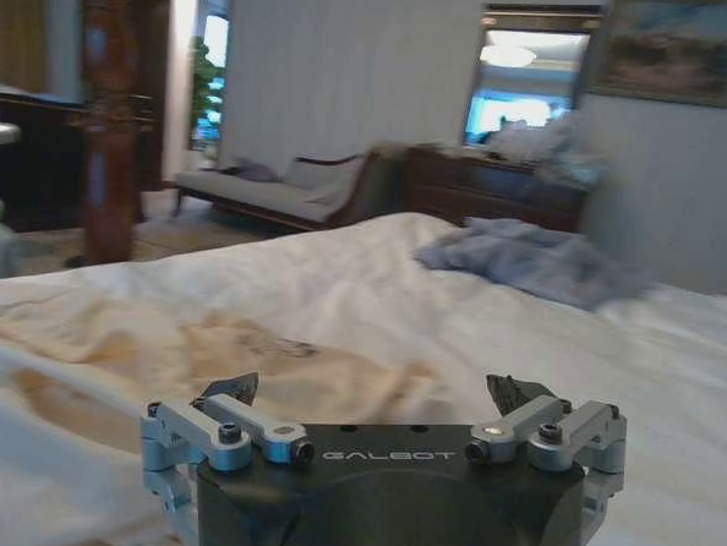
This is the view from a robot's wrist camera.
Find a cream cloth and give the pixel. [148, 356]
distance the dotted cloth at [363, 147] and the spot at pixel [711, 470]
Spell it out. Can't see any dotted cloth.
